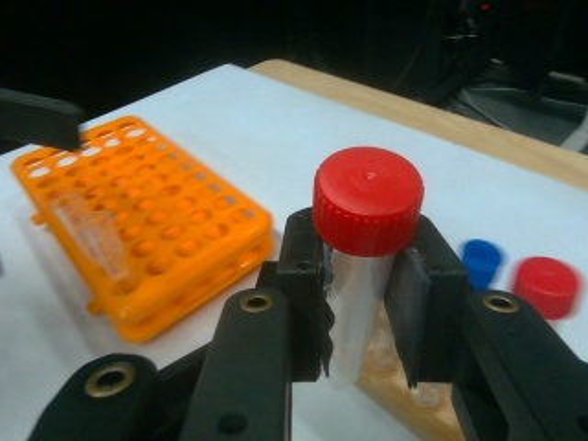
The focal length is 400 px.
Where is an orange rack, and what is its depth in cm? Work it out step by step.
Position in the image: (155, 241)
Edge pixels: (70, 258), (210, 170)
Span in the image = √((210 - 70)² + (258 - 170)²) = 165 px
Real span ≈ 12.2 cm
Depth = focal length × real span / span in the image = 400 × 12.2 / 165 = 29.6 cm
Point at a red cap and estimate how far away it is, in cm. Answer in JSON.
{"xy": [368, 195], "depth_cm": 7.4}
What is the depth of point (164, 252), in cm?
26.7
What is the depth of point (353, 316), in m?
0.09
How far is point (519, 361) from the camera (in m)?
0.05
